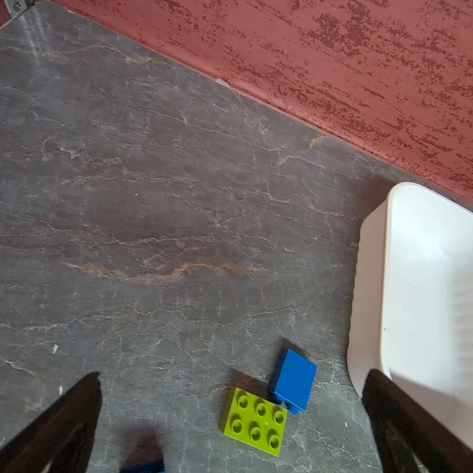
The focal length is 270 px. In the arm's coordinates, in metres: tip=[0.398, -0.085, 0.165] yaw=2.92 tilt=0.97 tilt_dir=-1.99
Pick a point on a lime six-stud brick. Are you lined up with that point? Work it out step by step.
Lime six-stud brick: at (253, 422)
Going straight down, the gripper lands at: (181, 386)
Offset right in the picture ≈ 0.057 m
Offset up in the picture ≈ -0.025 m
Picture right, in the arm's axes = (cos(yaw), sin(yaw)) = (cos(2.92), sin(2.92)) = (-0.976, 0.220)
Picture up, in the arm's axes = (-sin(yaw), cos(yaw)) = (-0.220, -0.976)
Move = offset right × picture right + offset up × picture up = 0.057 × (-0.976, 0.220) + (-0.025) × (-0.220, -0.976) = (-0.050, 0.037) m
New position = tip + move = (0.398, -0.085) + (-0.050, 0.037) = (0.348, -0.048) m
Length of the move = √((-0.050)² + 0.037²) = 0.062 m
Lined up (within 0.02 m)? 0.062 ≥ 0.02, so no
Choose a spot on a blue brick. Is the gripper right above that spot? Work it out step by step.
Blue brick: at (293, 380)
Going straight down, the gripper lands at: (181, 386)
Offset right in the picture ≈ 0.097 m
Offset up in the picture ≈ 0.002 m
Picture right, in the arm's axes = (cos(yaw), sin(yaw)) = (cos(2.92), sin(2.92)) = (-0.976, 0.220)
Picture up, in the arm's axes = (-sin(yaw), cos(yaw)) = (-0.220, -0.976)
Move = offset right × picture right + offset up × picture up = 0.097 × (-0.976, 0.220) + 0.002 × (-0.220, -0.976) = (-0.095, 0.019) m
New position = tip + move = (0.398, -0.085) + (-0.095, 0.019) = (0.303, -0.066) m
Length of the move = √((-0.095)² + 0.019²) = 0.097 m
Lined up (within 0.02 m)? 0.097 ≥ 0.02, so no
